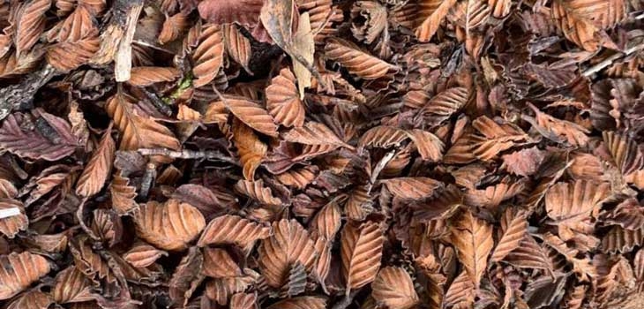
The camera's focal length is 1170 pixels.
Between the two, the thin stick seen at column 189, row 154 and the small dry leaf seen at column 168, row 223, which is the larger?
thin stick

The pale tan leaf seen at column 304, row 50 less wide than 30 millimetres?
yep

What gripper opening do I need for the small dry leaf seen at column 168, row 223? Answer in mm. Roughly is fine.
35

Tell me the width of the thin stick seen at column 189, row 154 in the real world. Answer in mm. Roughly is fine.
6

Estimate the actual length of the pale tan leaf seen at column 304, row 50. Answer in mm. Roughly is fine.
62

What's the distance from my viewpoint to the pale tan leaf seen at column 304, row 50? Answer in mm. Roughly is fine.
842

